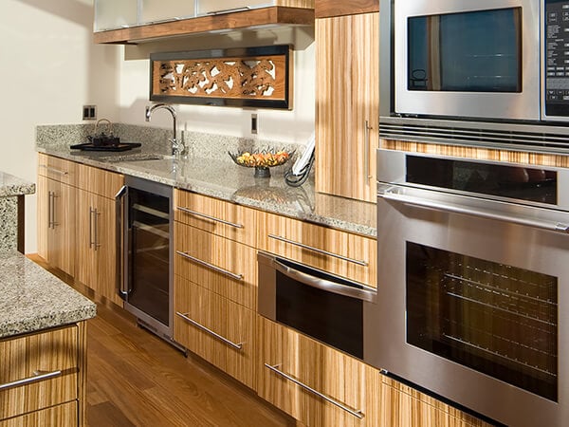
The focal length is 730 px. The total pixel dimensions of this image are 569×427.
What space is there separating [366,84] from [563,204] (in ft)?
3.27

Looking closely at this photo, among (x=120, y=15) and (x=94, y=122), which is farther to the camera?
(x=94, y=122)

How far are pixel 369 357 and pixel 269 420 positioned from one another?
27.0 inches

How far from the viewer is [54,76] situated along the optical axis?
518 centimetres

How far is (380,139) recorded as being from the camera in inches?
89.2

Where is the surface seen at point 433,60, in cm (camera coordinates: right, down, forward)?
(43, -44, 206)

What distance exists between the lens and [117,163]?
3.98 meters

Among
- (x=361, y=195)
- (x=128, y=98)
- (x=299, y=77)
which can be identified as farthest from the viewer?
(x=128, y=98)

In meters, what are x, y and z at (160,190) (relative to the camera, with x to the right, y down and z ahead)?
(-0.58, -0.11, 3.44)

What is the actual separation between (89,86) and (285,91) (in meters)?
2.24

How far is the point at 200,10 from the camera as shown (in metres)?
3.56

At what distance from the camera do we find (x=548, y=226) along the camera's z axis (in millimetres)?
1717

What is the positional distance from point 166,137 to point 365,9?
247 centimetres

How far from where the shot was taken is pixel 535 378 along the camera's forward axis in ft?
6.04

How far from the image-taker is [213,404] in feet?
9.71

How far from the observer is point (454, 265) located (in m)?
2.02

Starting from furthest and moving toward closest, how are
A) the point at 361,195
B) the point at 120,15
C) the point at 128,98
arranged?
the point at 128,98 → the point at 120,15 → the point at 361,195

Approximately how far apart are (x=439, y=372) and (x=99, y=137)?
3.54 meters

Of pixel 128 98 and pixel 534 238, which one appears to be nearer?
pixel 534 238

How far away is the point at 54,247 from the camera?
4.90 metres

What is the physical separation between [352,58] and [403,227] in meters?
0.75

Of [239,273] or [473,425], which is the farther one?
[239,273]

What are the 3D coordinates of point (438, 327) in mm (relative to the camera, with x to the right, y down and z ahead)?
(448, 332, 2096)
